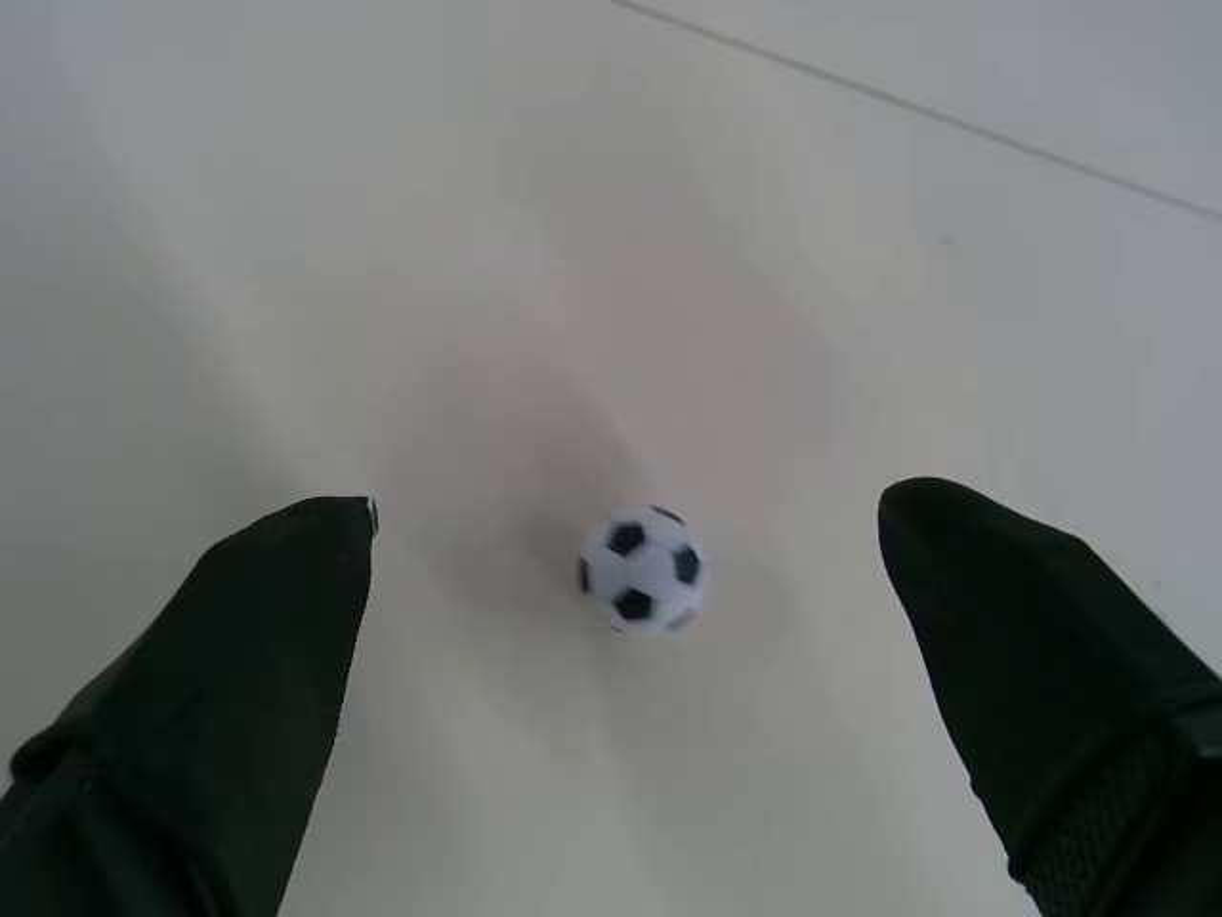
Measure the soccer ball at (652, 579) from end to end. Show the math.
Actual size ≈ 2.1 cm
Edges: (604, 523), (688, 622)
Size in the image = √((688 - 604)² + (622 - 523)²) = 130 px
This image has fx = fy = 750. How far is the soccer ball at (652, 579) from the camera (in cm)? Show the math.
Distance from the camera = focal length × actual size / size in the image = 750 × 2.1 / 130 = 12.1 cm
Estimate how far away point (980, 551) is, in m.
0.078
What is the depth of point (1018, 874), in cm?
7.1
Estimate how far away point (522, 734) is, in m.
0.121
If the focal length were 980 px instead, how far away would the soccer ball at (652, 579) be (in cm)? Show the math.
Distance from the camera = focal length × actual size / size in the image = 980 × 2.1 / 130 = 15.8 cm
